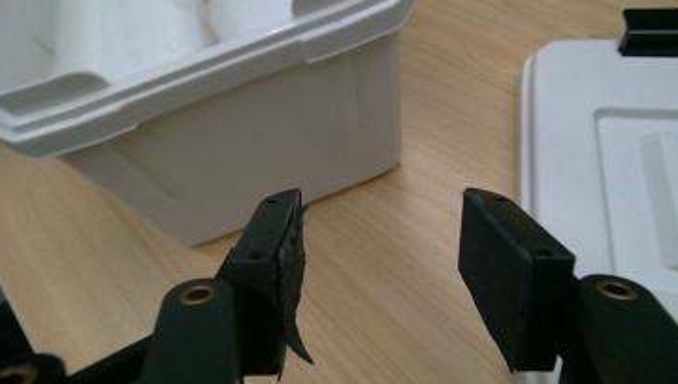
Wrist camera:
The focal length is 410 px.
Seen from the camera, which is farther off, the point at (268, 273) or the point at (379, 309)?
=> the point at (379, 309)
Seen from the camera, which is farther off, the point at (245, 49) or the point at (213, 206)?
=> the point at (213, 206)
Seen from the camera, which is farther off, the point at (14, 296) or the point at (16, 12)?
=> the point at (14, 296)
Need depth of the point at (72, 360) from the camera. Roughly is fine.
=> 239 mm
